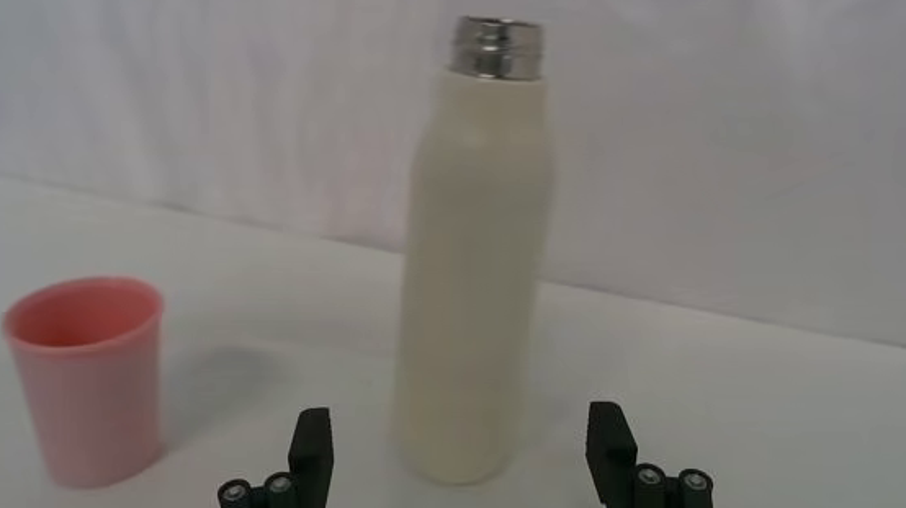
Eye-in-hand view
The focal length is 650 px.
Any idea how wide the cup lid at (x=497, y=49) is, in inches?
It measures about 0.9 inches.
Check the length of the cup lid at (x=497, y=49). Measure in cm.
Estimated 3.7 centimeters.
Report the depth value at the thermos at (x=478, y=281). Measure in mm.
286 millimeters.
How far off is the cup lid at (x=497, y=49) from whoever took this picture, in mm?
263 millimeters or so.
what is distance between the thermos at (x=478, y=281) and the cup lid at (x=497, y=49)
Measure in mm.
That's roughly 100 millimeters.
